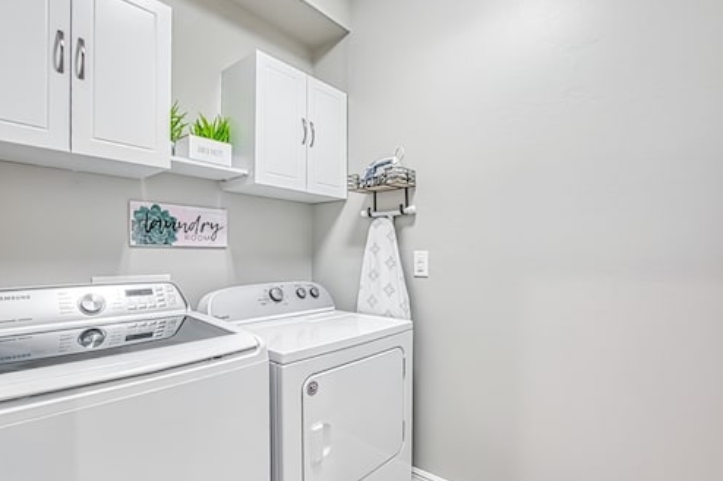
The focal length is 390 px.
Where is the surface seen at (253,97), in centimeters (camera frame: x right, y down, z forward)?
(-50, -66, 188)

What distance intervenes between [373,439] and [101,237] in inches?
55.9

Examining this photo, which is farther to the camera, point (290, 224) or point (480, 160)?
point (290, 224)

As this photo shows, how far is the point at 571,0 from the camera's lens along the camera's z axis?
1589mm

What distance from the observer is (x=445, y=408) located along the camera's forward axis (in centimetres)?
189

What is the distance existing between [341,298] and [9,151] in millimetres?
1579

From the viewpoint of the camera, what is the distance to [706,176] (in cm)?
128

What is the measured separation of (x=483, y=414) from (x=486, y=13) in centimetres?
185

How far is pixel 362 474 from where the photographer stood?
1568 millimetres

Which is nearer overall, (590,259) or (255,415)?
(255,415)

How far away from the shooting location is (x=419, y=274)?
2.01 m

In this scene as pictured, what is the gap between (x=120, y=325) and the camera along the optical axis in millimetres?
1398

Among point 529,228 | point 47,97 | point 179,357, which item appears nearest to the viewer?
point 179,357

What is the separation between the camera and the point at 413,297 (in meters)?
2.03

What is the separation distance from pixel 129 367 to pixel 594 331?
5.14 ft

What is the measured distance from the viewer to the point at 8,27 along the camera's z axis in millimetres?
1222

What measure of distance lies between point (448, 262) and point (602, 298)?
0.67m

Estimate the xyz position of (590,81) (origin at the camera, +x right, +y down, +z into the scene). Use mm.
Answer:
(891, -613, 1525)

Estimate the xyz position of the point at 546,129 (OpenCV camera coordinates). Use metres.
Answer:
(0.78, -0.46, 1.63)

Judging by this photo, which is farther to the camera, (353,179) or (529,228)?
(353,179)

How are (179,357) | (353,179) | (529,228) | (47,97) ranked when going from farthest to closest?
(353,179) → (529,228) → (47,97) → (179,357)

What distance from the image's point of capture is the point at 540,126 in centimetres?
165

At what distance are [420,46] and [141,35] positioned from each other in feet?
4.18
